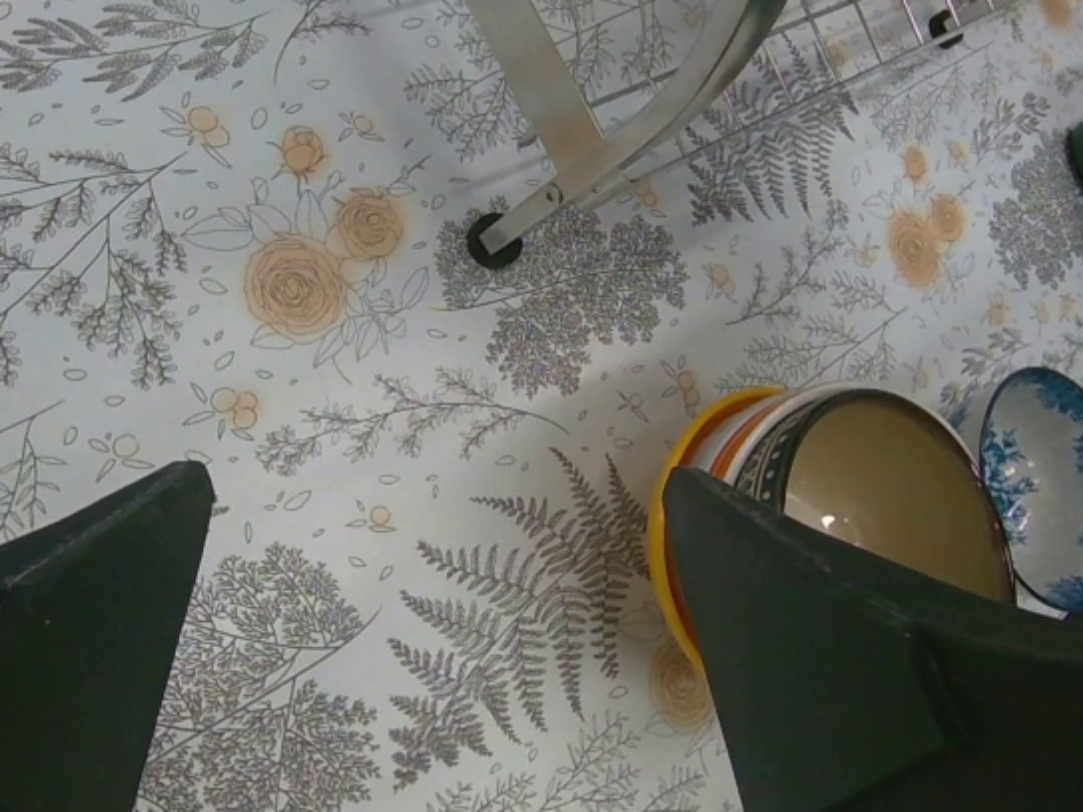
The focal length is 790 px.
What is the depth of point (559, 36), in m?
0.371
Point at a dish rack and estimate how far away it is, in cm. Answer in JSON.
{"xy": [806, 16], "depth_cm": 44.5}
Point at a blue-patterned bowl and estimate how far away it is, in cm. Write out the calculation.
Pixel: (1038, 445)
Edges: (1038, 368), (1038, 597)
Apparent size = 597 − 368 = 229 px
Actual size ≈ 11.7 cm
Depth = focal length × actual size ÷ apparent size = 790 × 11.7 ÷ 229 = 40.4 cm
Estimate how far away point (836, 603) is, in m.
0.085
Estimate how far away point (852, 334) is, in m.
0.419
